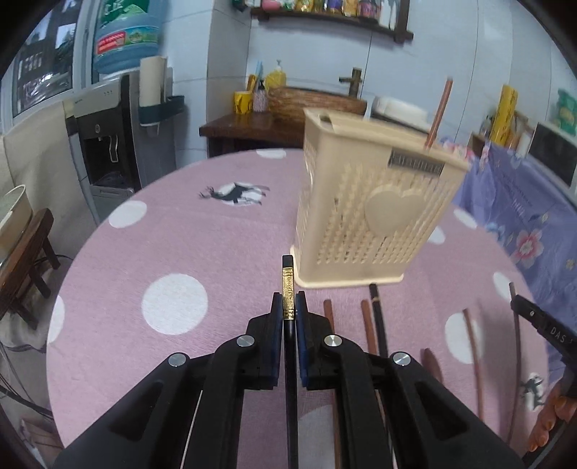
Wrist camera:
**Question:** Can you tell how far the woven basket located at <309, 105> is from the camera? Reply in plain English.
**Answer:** Close to 61.5 cm.

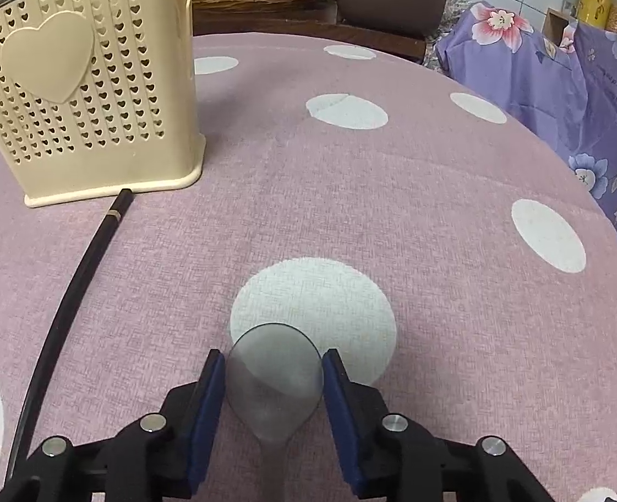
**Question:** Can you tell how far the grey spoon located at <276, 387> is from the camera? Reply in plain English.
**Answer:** Close to 11.6 cm.

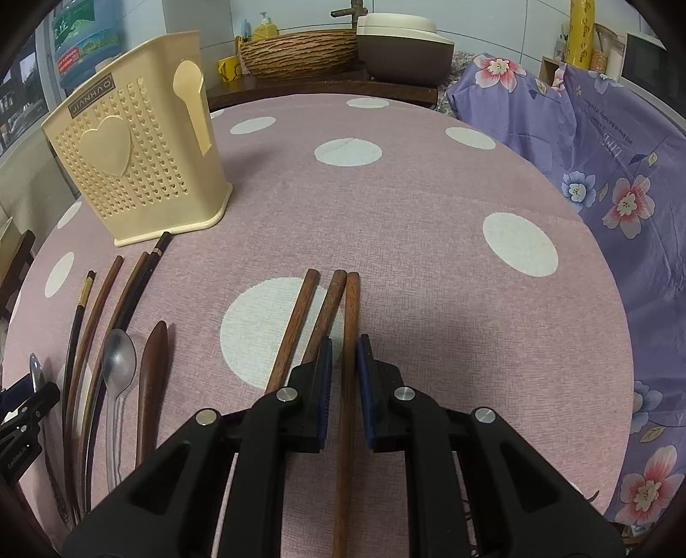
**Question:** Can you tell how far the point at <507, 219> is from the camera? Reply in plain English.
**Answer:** Close to 19.0 cm.

